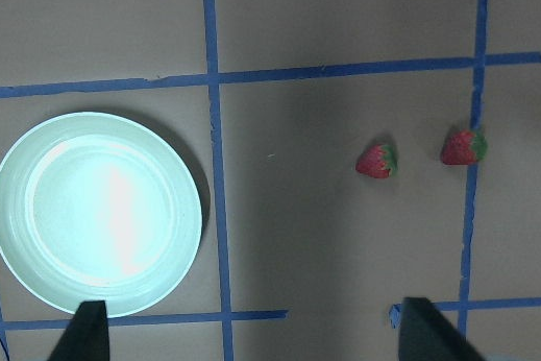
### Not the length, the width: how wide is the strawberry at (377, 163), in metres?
0.033

